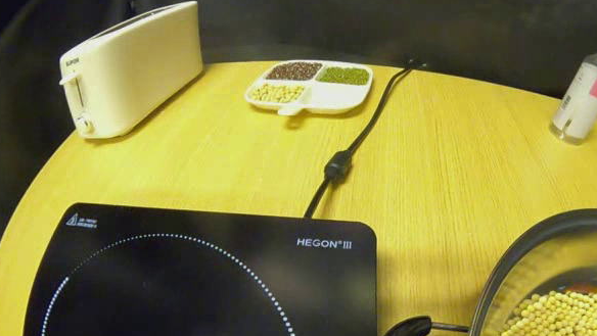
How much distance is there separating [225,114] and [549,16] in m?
0.502

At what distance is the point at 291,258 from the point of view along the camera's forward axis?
179 mm

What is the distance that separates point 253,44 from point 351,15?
0.614ft

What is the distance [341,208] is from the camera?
0.271 m

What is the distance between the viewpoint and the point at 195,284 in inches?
6.76

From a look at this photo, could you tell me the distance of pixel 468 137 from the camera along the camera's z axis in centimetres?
34.8

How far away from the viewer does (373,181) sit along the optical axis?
0.295m

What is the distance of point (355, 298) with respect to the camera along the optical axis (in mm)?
154

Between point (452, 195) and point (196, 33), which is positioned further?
point (196, 33)

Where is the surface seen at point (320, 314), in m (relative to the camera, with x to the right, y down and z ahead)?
(0.007, 0.082, 0.149)

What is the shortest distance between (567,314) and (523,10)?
1.633ft

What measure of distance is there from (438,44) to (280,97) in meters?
0.283

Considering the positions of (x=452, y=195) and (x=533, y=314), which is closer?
(x=533, y=314)

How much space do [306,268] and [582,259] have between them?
178 millimetres

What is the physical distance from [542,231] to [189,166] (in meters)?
0.323

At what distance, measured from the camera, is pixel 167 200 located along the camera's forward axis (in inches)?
11.93

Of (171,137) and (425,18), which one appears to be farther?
(425,18)

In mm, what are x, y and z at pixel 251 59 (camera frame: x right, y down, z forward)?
(-105, -235, 604)

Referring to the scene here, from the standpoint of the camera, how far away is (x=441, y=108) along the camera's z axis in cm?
40.3

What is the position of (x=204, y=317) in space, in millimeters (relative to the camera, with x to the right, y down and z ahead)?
(-57, 83, 155)

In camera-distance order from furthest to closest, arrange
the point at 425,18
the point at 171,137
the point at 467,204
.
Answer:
the point at 425,18 → the point at 171,137 → the point at 467,204

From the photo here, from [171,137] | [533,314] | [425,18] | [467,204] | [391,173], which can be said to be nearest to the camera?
[533,314]

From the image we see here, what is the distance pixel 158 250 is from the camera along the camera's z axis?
19.4 centimetres
